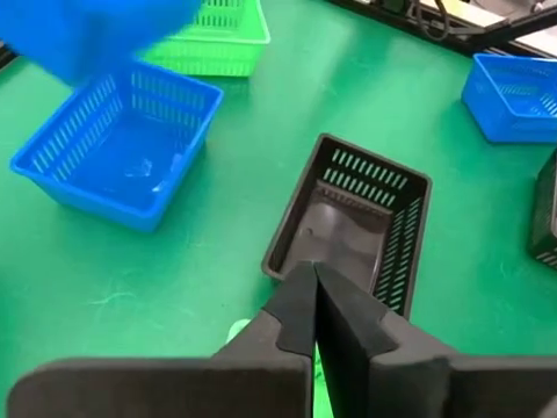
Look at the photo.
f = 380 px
[request] Does the right side of the frame lie nearer to the blue basket located at (110, 151) than the left side does?
[reply] no
[request] Turning the photo upside down by flipping it top to bottom, on which side would the blue basket located at (110, 151) appear, right or left?
[reply] left
